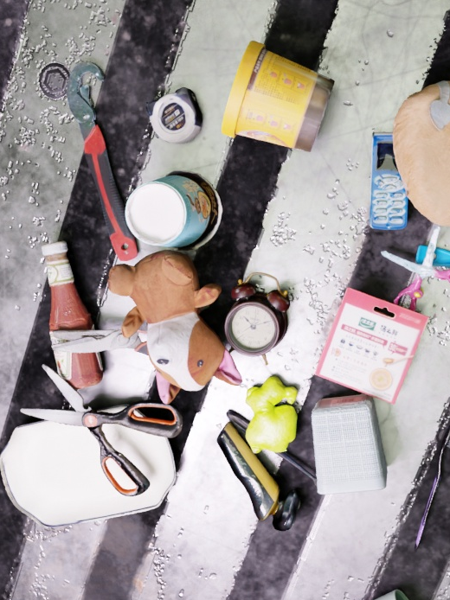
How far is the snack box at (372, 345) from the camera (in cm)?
104.6
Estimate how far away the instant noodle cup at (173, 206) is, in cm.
102.6
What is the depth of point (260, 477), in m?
1.076
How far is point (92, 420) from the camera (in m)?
1.088
